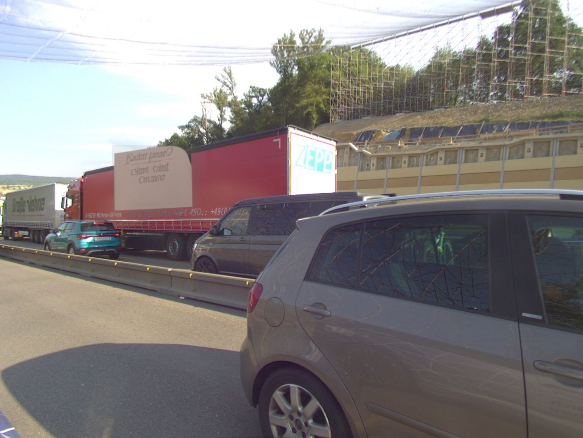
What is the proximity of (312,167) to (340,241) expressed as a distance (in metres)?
8.82

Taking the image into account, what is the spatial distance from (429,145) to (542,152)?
13.5 meters

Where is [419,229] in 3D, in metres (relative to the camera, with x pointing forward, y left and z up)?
(1.88, -0.64, -0.05)

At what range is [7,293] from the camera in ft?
23.7

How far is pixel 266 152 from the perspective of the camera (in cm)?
1051

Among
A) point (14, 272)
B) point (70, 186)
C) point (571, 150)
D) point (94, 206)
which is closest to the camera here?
point (14, 272)

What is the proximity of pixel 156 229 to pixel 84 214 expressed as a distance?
6717mm

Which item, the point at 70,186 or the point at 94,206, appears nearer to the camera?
the point at 94,206

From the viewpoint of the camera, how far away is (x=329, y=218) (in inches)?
86.8

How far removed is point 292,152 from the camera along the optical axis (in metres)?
10.3

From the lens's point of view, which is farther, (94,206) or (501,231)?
(94,206)

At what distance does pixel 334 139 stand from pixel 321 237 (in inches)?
393

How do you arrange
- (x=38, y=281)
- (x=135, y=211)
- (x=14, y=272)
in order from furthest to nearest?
(x=135, y=211)
(x=14, y=272)
(x=38, y=281)

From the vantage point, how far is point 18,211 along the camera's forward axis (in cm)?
2793

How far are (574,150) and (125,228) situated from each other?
4958 cm

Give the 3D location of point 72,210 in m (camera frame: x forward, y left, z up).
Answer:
(19.15, 12.02, 0.46)

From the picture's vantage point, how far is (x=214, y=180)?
39.0 feet

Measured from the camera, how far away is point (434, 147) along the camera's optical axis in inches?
2121

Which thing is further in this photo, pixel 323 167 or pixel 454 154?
pixel 454 154

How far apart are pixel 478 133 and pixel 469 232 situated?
64.0 meters

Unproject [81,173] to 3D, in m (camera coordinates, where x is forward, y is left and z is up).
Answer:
(17.97, 10.82, 2.28)

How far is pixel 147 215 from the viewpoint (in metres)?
14.3

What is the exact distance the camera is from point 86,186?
58.9ft
